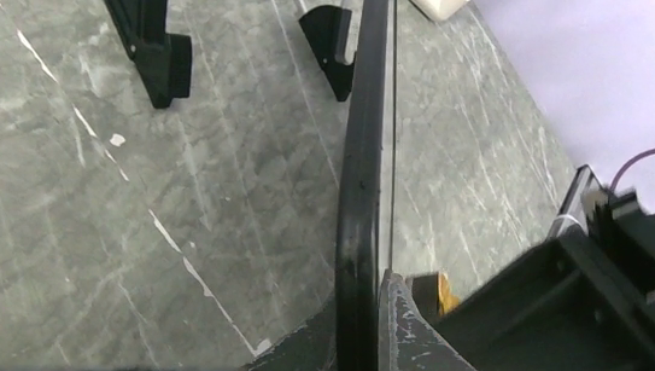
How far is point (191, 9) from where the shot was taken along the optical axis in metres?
0.342

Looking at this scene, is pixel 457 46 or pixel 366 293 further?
pixel 457 46

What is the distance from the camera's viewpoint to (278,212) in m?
0.313

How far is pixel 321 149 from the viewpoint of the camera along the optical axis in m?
0.365

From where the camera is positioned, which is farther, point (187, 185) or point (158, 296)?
point (187, 185)

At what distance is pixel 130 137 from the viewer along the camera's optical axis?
0.274 metres

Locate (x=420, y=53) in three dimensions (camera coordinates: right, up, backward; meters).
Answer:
(0.096, 0.134, -0.534)

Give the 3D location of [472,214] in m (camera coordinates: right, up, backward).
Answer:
(0.133, -0.026, -0.462)

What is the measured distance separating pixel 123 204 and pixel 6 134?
0.171ft

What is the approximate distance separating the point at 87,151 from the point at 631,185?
736 millimetres

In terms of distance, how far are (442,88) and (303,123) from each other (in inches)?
8.80

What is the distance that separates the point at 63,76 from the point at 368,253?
225 mm

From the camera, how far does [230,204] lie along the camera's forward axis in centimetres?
29.4

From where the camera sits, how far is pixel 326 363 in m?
0.082

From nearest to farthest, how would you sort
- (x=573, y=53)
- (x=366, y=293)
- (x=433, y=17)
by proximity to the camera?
(x=366, y=293), (x=433, y=17), (x=573, y=53)

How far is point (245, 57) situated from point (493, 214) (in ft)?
0.908

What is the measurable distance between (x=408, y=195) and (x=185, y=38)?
203mm

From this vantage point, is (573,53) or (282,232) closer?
(282,232)

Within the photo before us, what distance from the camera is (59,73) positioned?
0.869 ft

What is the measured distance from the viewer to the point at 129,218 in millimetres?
253

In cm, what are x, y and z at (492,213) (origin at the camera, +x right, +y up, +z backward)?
(16.1, -2.7, -49.0)

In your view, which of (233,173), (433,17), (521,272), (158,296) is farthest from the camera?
(433,17)

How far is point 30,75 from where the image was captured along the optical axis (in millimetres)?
255
